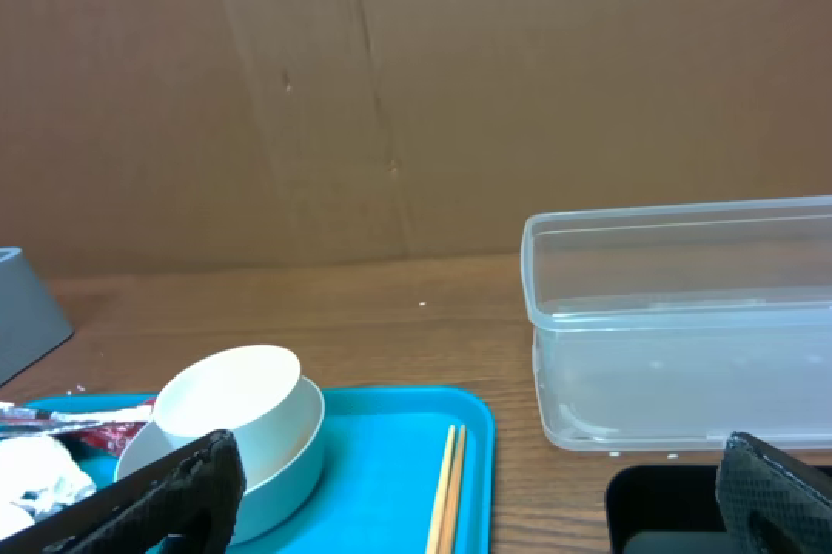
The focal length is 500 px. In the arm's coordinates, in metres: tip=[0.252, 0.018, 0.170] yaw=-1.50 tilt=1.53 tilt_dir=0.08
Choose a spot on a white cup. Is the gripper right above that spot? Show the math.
White cup: pixel (238, 393)
Going straight down, the gripper lands: below the picture
Offset right in the picture ≈ -0.150 m
Offset up in the picture ≈ 0.156 m
Picture right, in the arm's axes = (cos(yaw), sin(yaw)) = (cos(-1.50), sin(-1.50)) = (0.071, -0.997)
Picture up, in the arm's axes = (-sin(yaw), cos(yaw)) = (0.997, 0.071)
Move = offset right × picture right + offset up × picture up = -0.150 × (0.071, -0.997) + 0.156 × (0.997, 0.071) = (0.145, 0.161) m
Goal = tip + move = (0.252, 0.018) + (0.145, 0.161) = (0.397, 0.179) m
Distance to move = √(0.145² + 0.161²) = 0.217 m
Lined up (within 0.02 m)? 0.217 ≥ 0.02, so no
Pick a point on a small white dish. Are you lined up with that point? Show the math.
Small white dish: pixel (275, 497)
Going straight down, the gripper lands: below the picture
Offset right in the picture ≈ -0.132 m
Offset up in the picture ≈ 0.126 m
Picture right, in the arm's axes = (cos(yaw), sin(yaw)) = (cos(-1.50), sin(-1.50)) = (0.071, -0.997)
Picture up, in the arm's axes = (-sin(yaw), cos(yaw)) = (0.997, 0.071)
Move = offset right × picture right + offset up × picture up = -0.132 × (0.071, -0.997) + 0.126 × (0.997, 0.071) = (0.116, 0.141) m
Goal = tip + move = (0.252, 0.018) + (0.116, 0.141) = (0.368, 0.159) m
Distance to move = √(0.116² + 0.141²) = 0.183 m
Lined up (within 0.02 m)? 0.183 ≥ 0.02, so no
